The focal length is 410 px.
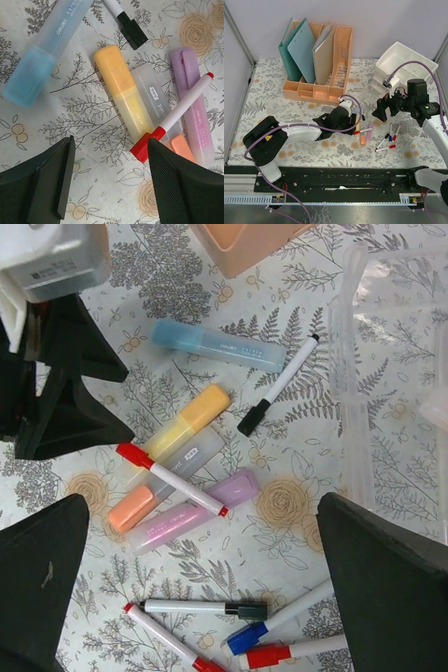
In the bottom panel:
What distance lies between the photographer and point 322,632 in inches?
12.59

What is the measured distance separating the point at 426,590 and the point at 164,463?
27.7cm

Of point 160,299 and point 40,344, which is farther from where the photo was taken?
point 160,299

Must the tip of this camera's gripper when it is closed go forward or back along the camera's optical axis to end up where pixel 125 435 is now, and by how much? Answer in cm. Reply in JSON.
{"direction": "forward", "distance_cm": 14.9}

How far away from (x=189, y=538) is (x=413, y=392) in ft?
0.73

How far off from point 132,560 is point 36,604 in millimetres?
250

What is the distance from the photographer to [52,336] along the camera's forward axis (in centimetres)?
21.6

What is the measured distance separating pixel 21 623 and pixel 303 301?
0.34 metres

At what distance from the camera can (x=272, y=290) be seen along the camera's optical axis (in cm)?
36.4

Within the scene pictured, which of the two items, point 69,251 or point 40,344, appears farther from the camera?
point 40,344

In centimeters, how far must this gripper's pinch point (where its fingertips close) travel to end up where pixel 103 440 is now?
16.7

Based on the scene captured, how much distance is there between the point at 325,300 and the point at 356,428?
0.12m

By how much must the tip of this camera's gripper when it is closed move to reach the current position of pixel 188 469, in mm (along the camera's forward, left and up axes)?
(187, 22, 2)

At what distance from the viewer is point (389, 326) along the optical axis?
0.35m

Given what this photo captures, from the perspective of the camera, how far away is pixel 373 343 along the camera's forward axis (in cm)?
34.9

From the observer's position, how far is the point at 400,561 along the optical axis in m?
0.09

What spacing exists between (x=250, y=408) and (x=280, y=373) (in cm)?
3.9

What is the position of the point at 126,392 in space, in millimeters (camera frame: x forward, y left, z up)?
(364, 89, 50)

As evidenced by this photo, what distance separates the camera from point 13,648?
0.09 metres

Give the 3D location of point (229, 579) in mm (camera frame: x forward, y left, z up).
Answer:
(333, -4, -108)

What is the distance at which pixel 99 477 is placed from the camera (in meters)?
0.35

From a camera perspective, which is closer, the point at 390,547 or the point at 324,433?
the point at 390,547

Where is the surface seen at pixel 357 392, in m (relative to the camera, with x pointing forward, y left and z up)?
(0.344, -0.112, 0.046)

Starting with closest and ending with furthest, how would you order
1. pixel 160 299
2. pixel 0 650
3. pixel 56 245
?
pixel 0 650, pixel 56 245, pixel 160 299

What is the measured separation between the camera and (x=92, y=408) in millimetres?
252

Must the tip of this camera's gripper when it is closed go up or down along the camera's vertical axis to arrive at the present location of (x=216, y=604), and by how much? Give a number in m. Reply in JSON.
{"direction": "down", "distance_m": 0.106}

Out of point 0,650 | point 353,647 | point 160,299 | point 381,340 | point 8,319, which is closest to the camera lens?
point 0,650
